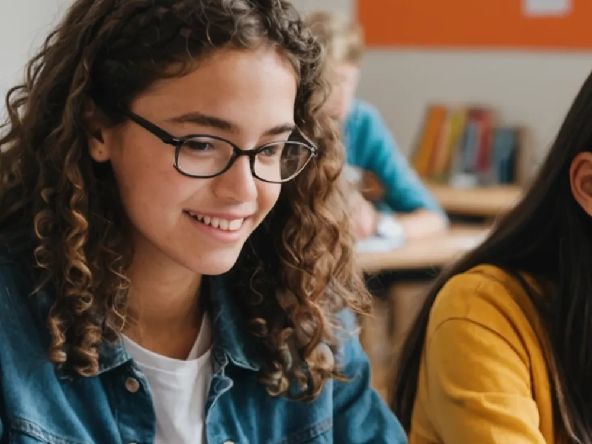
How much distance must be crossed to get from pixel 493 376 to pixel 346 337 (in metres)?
0.17

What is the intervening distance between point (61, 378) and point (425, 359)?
18.2 inches

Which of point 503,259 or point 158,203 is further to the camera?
point 503,259

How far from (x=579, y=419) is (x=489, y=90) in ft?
12.2

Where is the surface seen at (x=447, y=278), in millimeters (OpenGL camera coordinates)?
(156, -59, -1866)

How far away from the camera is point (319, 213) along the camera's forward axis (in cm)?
163

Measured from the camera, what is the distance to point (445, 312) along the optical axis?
1.79 meters

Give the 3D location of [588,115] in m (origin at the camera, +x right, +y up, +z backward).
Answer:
(0.30, 0.11, -1.87)

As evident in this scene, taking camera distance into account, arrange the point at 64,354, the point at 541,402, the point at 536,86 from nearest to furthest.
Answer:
the point at 64,354, the point at 541,402, the point at 536,86

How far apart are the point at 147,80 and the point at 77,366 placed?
250 millimetres

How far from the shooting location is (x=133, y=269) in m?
1.56

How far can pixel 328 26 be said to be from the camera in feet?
14.7

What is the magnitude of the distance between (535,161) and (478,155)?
8.9 inches

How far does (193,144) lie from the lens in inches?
58.9

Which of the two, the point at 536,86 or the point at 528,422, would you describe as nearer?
the point at 528,422

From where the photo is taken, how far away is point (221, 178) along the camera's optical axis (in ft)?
4.90

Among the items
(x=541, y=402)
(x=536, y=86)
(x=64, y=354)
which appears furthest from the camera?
(x=536, y=86)

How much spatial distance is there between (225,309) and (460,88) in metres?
4.03

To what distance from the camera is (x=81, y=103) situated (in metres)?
1.53

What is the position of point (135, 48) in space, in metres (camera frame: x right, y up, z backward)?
(-0.14, 0.15, -1.51)

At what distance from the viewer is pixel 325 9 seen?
5.92 m

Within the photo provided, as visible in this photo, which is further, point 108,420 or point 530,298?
point 530,298

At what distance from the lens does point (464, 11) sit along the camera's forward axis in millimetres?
5502
